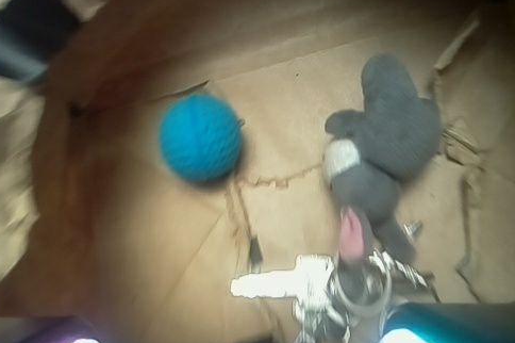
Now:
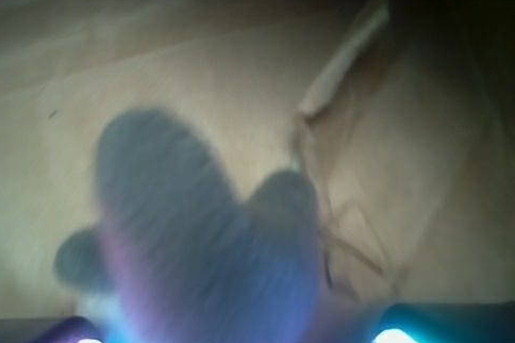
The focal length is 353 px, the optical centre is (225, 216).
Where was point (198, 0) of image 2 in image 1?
[376, 14]
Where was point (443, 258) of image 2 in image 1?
[510, 146]
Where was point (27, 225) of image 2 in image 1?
[284, 129]
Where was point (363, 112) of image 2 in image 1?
[466, 71]
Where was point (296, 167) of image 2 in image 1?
[429, 98]
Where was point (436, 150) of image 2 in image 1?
[506, 90]
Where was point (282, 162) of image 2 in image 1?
[421, 97]
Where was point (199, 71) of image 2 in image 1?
[376, 51]
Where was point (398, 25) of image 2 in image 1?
[485, 25]
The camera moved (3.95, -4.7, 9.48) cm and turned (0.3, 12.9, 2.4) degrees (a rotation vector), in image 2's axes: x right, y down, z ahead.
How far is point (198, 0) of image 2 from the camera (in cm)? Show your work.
In image 1: (376, 14)
Lens distortion: too large to triangulate
Depth by eye ≈ 9.2 cm
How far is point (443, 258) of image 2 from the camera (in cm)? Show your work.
In image 1: (510, 146)
Lens distortion: too large to triangulate
Depth by eye ≈ 8.6 cm
